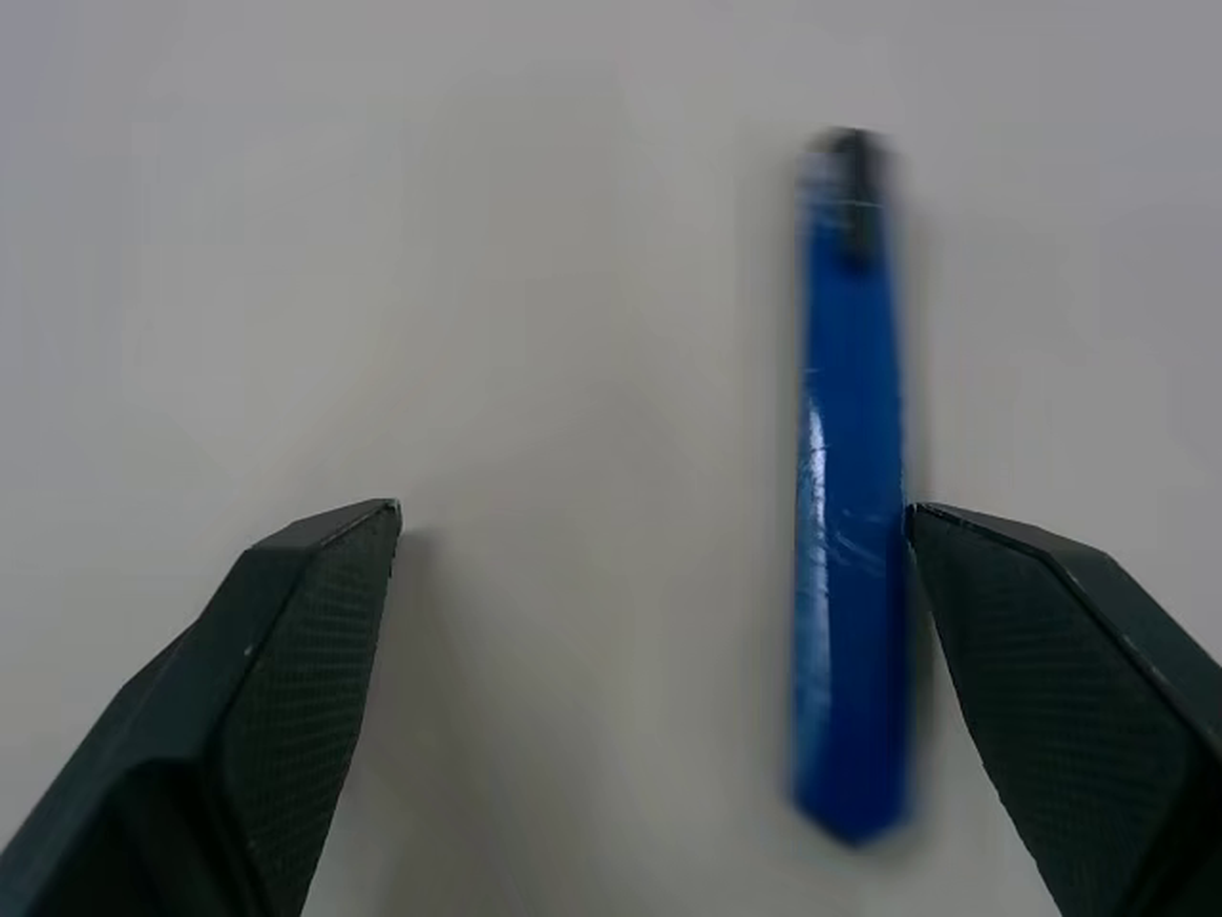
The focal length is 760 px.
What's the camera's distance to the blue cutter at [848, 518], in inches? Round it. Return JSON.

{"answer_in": 4}

